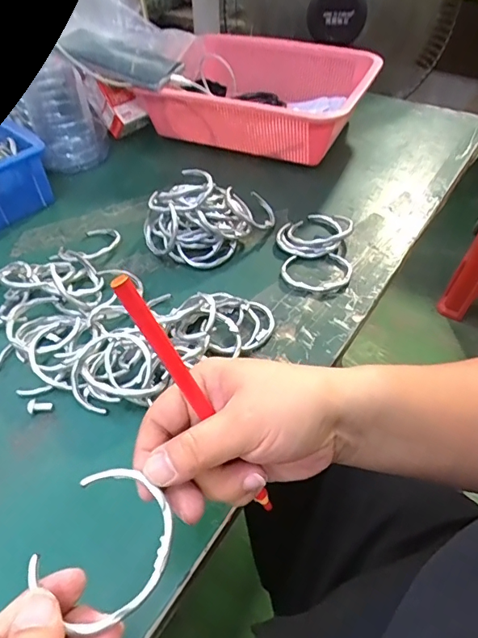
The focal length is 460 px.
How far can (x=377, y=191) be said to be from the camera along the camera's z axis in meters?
0.55

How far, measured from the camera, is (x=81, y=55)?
55.9 cm

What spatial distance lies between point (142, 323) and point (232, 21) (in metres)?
1.65

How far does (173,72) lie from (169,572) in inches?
21.47

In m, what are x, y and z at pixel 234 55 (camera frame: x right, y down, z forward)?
(-0.007, -0.394, 0.689)

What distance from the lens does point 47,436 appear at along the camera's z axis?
1.121 ft

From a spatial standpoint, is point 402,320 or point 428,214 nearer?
point 428,214

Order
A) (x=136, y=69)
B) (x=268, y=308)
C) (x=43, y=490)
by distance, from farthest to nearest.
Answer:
(x=136, y=69)
(x=268, y=308)
(x=43, y=490)

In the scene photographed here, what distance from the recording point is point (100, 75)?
56.6cm

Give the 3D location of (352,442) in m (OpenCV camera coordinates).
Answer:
(0.061, 0.066, 0.247)

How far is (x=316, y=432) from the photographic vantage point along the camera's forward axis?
22.7 cm

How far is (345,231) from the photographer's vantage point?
46.6 centimetres

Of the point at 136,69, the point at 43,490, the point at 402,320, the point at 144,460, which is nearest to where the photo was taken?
the point at 144,460

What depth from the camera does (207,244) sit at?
1.562 feet

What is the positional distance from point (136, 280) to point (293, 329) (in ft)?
0.52

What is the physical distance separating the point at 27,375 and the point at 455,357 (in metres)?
1.23

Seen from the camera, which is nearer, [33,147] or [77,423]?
[77,423]

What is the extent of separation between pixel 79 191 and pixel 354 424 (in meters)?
0.47

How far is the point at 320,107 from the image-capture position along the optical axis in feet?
2.07

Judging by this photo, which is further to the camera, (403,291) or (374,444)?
(403,291)

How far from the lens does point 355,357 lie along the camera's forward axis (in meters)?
1.26

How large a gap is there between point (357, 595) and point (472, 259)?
1.16 metres

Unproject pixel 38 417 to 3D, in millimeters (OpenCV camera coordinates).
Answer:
(-153, 75, 352)
